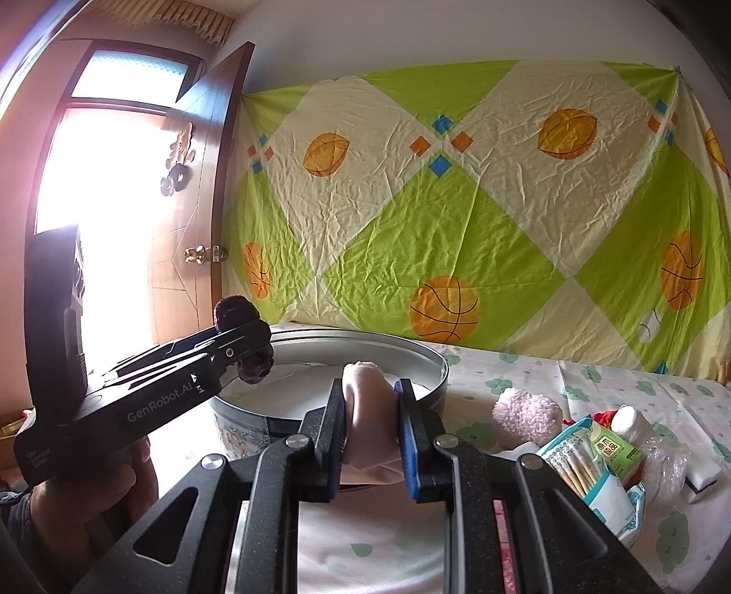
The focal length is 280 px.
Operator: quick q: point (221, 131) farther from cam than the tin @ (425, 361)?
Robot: Yes
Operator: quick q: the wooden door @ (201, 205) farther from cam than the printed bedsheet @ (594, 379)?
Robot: Yes
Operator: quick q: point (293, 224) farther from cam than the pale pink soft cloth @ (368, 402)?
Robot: Yes
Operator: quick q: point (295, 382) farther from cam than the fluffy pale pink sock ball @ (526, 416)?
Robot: Yes
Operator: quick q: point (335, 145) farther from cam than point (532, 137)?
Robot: Yes
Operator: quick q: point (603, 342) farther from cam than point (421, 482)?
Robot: Yes
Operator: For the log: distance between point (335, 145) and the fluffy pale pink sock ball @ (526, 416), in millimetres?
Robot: 677 millimeters
